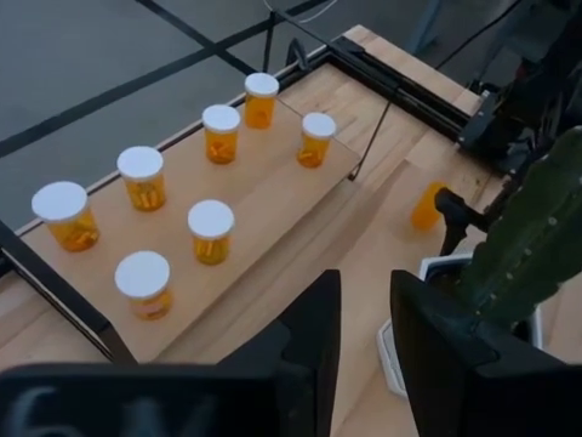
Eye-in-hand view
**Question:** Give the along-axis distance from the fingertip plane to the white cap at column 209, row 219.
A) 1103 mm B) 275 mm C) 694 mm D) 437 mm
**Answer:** B) 275 mm

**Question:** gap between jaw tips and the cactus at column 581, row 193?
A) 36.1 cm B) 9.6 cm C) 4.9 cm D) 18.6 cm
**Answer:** D) 18.6 cm

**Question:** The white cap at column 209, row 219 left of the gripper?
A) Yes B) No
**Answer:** A) Yes

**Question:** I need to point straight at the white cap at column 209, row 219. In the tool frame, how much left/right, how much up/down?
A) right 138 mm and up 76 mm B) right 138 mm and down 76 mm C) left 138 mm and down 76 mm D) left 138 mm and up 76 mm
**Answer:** C) left 138 mm and down 76 mm

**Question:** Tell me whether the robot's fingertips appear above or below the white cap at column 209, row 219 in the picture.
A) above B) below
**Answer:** B) below

